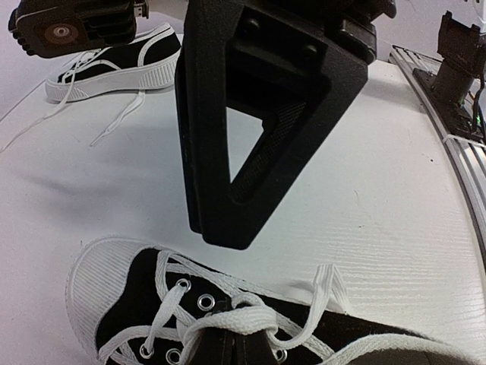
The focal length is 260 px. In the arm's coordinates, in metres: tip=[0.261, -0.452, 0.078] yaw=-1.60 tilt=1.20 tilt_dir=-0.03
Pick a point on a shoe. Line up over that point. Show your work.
Shoe: pixel (144, 304)
Going straight down, the gripper lands at: (237, 335)
Gap right in the image ≈ -0.049 m
Gap up in the image ≈ 0.007 m
Image right, in the arm's axes = (cos(yaw), sin(yaw)) = (cos(-1.60), sin(-1.60)) = (-0.029, -1.000)
Image up, in the arm's axes = (-sin(yaw), cos(yaw)) = (1.000, -0.029)
Move = gap right × image right + gap up × image up = -0.049 × (-0.029, -1.000) + 0.007 × (1.000, -0.029) = (0.008, 0.049) m
Goal = tip + move = (0.261, -0.452) + (0.008, 0.049) = (0.269, -0.403) m
Distance to move = √(0.008² + 0.049²) = 0.050 m
Lined up before the move (within 0.02 m)? 0.050 ≥ 0.02, so no
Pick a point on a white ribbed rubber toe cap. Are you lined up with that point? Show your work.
White ribbed rubber toe cap: pixel (99, 274)
Going straight down, the gripper lands at: (237, 335)
Gap right in the image ≈ -0.082 m
Gap up in the image ≈ 0.022 m
Image right, in the arm's axes = (cos(yaw), sin(yaw)) = (cos(-1.60), sin(-1.60)) = (-0.029, -1.000)
Image up, in the arm's axes = (-sin(yaw), cos(yaw)) = (1.000, -0.029)
Move = gap right × image right + gap up × image up = -0.082 × (-0.029, -1.000) + 0.022 × (1.000, -0.029) = (0.024, 0.081) m
Goal = tip + move = (0.261, -0.452) + (0.024, 0.081) = (0.285, -0.371) m
Distance to move = √(0.024² + 0.081²) = 0.084 m
Lined up (within 0.02 m)? 0.084 ≥ 0.02, so no
